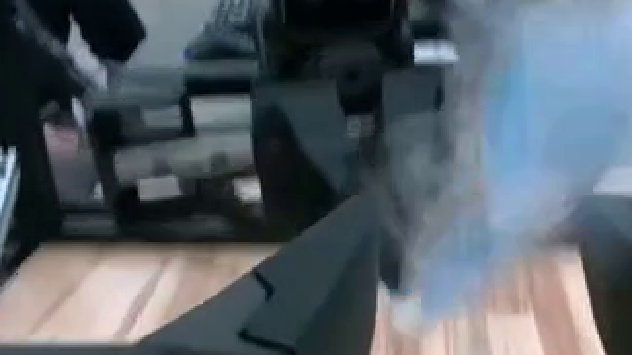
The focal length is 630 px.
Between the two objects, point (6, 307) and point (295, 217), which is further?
point (6, 307)

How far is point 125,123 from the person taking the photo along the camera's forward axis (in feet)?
0.78

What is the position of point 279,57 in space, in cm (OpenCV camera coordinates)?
(-1.3, -4.6, 24.6)

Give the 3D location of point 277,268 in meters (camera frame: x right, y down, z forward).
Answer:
(-0.004, 0.011, 0.081)

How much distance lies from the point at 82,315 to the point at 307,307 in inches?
23.30

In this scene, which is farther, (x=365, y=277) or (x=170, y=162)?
(x=170, y=162)

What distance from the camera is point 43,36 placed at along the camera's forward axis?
0.63 meters

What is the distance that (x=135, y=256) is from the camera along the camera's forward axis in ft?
2.27

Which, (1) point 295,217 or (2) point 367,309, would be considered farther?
(1) point 295,217

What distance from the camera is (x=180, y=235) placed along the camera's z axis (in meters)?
0.71

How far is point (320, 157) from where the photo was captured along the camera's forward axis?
0.685ft

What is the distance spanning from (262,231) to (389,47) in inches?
18.23

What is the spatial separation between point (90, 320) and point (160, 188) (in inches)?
15.98

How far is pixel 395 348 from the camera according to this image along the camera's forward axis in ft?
1.78

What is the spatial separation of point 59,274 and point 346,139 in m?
0.53

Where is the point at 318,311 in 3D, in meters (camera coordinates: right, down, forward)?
(0.001, 0.014, 0.071)

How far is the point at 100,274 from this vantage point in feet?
2.20

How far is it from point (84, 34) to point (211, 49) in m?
0.40

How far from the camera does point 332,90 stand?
8.83 inches

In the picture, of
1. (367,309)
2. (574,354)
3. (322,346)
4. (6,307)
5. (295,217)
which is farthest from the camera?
(6,307)

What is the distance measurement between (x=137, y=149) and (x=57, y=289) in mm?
462

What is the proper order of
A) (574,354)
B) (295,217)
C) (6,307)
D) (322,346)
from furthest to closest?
1. (6,307)
2. (574,354)
3. (295,217)
4. (322,346)

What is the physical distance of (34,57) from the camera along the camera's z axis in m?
0.63
